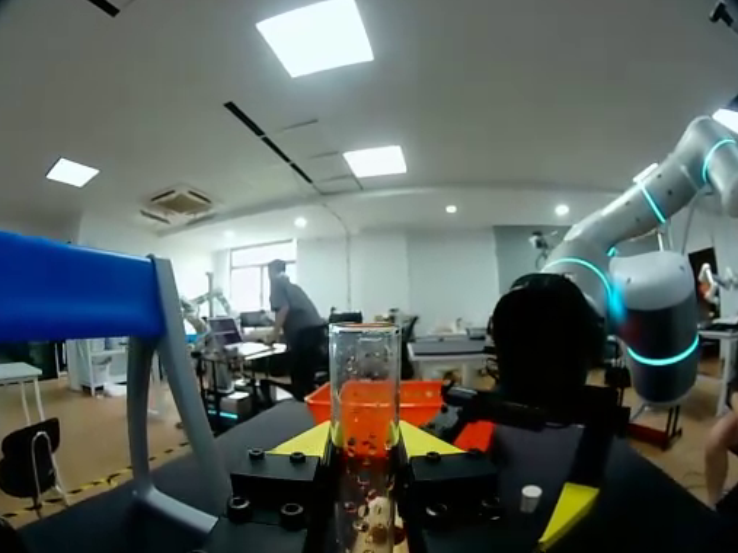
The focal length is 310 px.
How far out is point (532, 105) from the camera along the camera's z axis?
6.812 feet

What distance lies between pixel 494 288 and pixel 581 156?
2.823 metres

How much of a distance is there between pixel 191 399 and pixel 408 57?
2.248m

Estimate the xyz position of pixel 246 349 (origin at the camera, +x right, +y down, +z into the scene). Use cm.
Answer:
(-85.5, 50.1, 199.8)

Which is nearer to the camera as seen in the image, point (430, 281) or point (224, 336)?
point (224, 336)

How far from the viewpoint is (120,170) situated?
244.5 centimetres

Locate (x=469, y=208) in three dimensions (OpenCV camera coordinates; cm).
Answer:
(150.5, -104.1, 442.7)

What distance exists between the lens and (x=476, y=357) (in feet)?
5.461

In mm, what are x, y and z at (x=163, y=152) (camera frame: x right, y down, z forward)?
(-2011, -1305, 2406)

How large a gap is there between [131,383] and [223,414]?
2452mm

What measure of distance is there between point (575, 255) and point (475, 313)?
4.981 metres

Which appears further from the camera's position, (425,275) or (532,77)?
(425,275)

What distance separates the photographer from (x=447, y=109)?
2.313 metres

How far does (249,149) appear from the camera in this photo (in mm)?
2736

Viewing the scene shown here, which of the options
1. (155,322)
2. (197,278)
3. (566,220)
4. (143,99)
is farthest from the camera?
(197,278)

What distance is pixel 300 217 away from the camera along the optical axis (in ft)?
15.090

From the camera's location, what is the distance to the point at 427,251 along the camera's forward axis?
5279mm

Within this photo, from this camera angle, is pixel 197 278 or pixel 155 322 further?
pixel 197 278

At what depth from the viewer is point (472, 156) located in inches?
122.27

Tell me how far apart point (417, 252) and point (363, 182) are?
1.930 metres

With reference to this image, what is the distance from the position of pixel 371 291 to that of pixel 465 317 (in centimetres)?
165.0

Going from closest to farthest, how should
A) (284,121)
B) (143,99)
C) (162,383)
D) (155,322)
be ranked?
(155,322), (143,99), (284,121), (162,383)

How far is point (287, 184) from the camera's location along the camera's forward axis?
3661 mm
